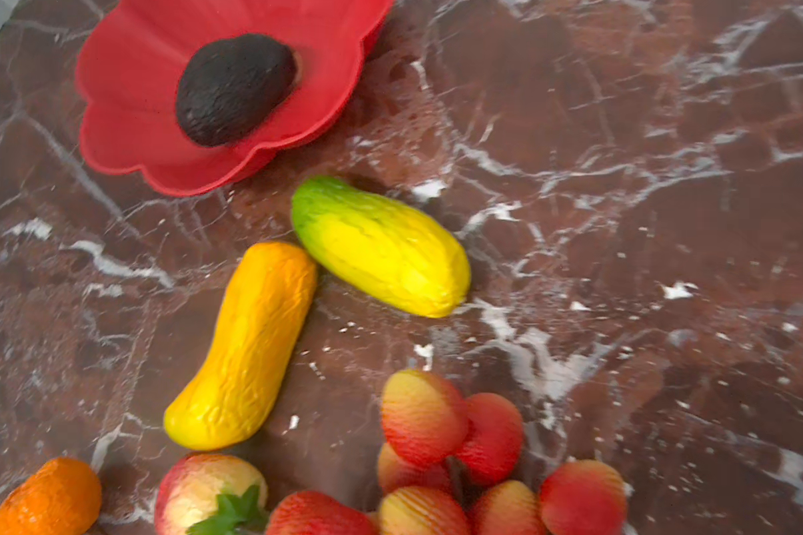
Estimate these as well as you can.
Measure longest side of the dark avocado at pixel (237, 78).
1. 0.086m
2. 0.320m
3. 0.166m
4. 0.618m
1
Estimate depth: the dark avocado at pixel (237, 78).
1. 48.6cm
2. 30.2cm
2
